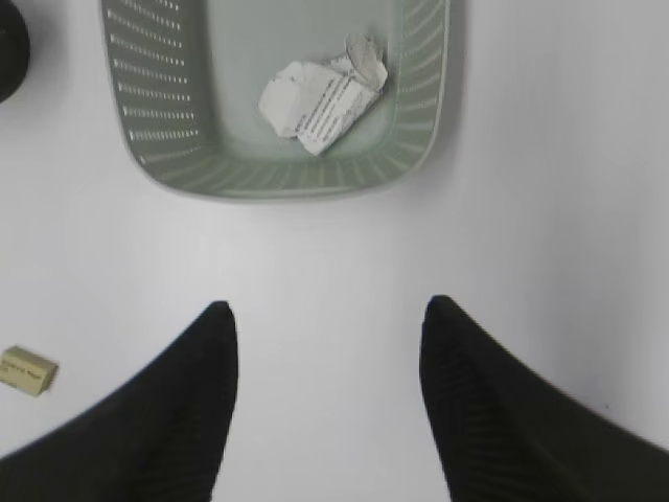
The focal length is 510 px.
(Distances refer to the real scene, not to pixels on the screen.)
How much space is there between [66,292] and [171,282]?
0.220 feet

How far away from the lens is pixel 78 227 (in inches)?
12.62

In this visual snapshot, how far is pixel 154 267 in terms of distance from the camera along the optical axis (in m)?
0.324

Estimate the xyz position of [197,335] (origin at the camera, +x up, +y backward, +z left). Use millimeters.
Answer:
(-20, -99, 27)

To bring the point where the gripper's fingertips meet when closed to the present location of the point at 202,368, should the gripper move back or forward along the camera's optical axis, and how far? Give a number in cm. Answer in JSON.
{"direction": "back", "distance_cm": 2.9}

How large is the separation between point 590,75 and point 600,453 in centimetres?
28.9

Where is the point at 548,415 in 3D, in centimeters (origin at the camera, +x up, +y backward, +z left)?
(-2.6, -7.4, -3.0)

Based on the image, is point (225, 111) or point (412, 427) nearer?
point (225, 111)

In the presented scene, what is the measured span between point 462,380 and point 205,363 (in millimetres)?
46

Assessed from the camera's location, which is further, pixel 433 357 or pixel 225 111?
pixel 225 111

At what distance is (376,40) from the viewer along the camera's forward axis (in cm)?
29.4

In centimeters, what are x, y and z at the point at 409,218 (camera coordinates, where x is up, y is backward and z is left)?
(0.9, -31.7, -4.5)

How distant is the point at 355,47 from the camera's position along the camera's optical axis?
278mm

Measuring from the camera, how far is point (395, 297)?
0.325 metres

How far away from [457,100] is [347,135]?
6.8 centimetres

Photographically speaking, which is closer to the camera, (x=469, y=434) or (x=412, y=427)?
(x=469, y=434)

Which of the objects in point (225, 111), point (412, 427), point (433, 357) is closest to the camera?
point (433, 357)

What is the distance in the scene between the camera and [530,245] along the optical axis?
0.318 meters

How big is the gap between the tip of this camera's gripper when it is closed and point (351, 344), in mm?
215

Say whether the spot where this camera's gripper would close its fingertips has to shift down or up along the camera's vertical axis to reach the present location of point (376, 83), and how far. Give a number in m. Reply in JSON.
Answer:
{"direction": "up", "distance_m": 0.108}

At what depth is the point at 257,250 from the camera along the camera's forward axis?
0.321 metres

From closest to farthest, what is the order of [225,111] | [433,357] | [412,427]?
[433,357] → [225,111] → [412,427]

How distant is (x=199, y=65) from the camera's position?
0.302 metres

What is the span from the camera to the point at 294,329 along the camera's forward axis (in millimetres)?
329

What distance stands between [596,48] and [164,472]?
31.7 centimetres

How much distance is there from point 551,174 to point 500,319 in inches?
3.75

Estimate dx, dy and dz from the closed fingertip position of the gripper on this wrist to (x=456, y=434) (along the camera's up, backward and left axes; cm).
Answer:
(-1.3, 2.4, -2.4)
